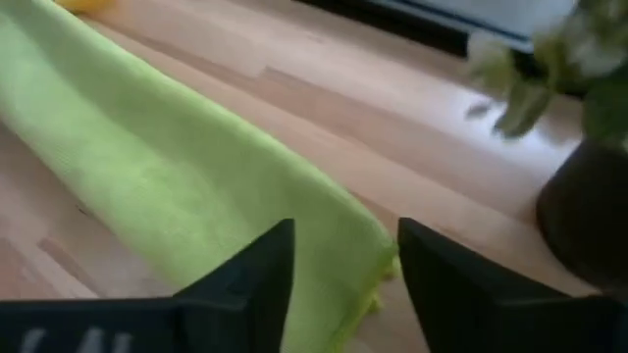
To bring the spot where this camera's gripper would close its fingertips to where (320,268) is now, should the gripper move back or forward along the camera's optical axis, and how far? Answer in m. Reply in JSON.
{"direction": "forward", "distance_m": 0.025}

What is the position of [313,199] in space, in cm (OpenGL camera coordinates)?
(-0.2, -0.9, -14.2)

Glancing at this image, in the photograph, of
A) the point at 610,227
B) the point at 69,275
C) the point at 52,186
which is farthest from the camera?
the point at 52,186

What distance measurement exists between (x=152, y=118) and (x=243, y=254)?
0.418ft

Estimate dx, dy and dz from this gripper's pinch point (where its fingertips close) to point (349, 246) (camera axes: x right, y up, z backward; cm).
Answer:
(0.2, -1.0, -2.4)

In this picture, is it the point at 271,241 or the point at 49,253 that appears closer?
the point at 271,241

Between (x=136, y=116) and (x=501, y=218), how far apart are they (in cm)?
19.8

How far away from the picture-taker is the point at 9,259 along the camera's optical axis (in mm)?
155

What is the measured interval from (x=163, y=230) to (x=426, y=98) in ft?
0.549

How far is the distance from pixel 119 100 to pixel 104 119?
1.3 centimetres

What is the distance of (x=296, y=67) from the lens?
0.712 feet

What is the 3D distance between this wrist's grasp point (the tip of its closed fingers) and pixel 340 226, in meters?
0.027

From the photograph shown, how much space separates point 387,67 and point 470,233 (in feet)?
0.399

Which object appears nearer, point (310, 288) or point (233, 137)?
point (310, 288)

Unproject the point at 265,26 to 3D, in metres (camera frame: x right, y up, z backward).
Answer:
(-0.040, 0.114, -0.240)

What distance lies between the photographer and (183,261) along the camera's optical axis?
142mm

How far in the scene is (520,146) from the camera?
0.182 metres

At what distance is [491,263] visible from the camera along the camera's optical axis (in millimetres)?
73

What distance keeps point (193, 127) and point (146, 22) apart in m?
0.144

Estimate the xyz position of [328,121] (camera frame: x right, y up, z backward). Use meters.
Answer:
(0.006, 0.035, -0.194)

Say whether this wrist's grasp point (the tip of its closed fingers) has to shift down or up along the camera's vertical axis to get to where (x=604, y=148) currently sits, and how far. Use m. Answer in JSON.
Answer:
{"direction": "up", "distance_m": 0.029}

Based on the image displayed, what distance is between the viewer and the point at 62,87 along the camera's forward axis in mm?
184

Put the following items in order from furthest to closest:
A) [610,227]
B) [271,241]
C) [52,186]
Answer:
1. [52,186]
2. [610,227]
3. [271,241]

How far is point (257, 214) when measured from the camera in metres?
0.147

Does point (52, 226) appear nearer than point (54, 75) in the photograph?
Yes

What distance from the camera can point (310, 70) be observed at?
0.708ft

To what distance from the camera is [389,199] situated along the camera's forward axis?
0.167 metres
